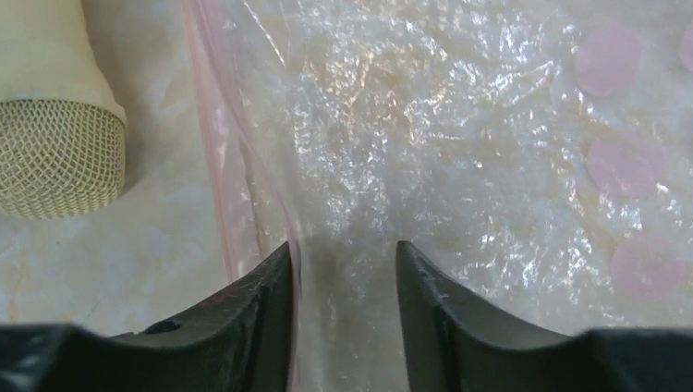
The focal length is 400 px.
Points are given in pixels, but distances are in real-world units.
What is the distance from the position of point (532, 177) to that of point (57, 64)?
0.580 ft

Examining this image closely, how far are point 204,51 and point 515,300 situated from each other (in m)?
0.16

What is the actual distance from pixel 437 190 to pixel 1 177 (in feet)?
0.49

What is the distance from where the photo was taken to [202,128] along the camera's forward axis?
0.17 meters

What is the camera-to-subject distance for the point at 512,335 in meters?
0.07

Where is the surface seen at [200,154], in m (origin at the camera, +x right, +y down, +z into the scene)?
(-0.061, -0.017, 0.168)

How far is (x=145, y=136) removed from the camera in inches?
6.73

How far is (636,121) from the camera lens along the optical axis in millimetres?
157

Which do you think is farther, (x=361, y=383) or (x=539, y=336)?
(x=361, y=383)

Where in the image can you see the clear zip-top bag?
(429, 137)

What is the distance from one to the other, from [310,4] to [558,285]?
0.15 m

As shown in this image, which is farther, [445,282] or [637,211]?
[637,211]

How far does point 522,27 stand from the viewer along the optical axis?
0.544 ft

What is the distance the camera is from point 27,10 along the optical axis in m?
0.14

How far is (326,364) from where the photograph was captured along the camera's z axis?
152 millimetres

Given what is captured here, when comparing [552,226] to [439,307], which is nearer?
[439,307]

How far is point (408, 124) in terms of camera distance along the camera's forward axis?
163mm

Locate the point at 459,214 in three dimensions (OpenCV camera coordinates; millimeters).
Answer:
(45, 7, 157)
